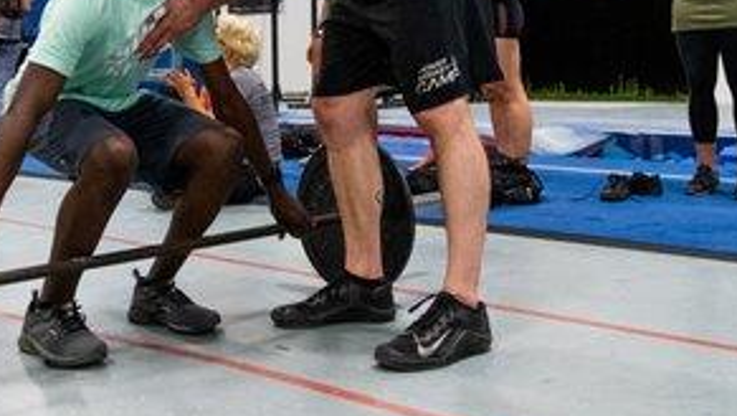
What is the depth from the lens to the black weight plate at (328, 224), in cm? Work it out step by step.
Edges: (323, 147), (323, 279)
Actual span across the line of sight ≈ 28.7 cm
Apparent span = 279 - 147 = 132 px
Focal length ≈ 1030 px
Depth = focal length * actual span / apparent span = 1030 * 28.7 / 132 = 223.9 cm
